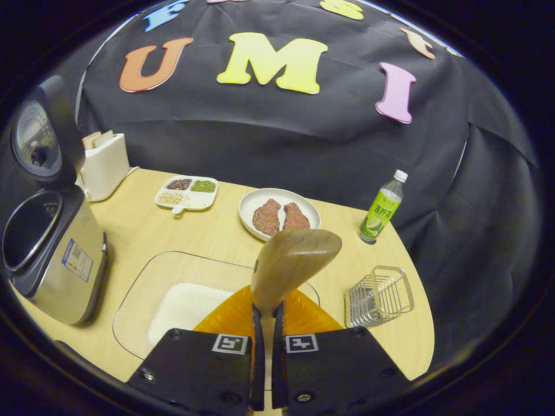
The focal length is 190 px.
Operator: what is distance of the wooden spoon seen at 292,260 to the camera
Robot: 0.078 m.
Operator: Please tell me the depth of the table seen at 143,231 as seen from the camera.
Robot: 0.323 m.
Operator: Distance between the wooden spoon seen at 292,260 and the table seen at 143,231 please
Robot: 0.385 m.
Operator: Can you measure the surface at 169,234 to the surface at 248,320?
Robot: 0.330 m.
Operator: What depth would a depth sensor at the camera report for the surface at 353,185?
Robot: 0.700 m.
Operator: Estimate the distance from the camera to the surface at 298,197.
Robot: 0.514 m.
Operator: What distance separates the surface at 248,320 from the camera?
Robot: 0.085 m.
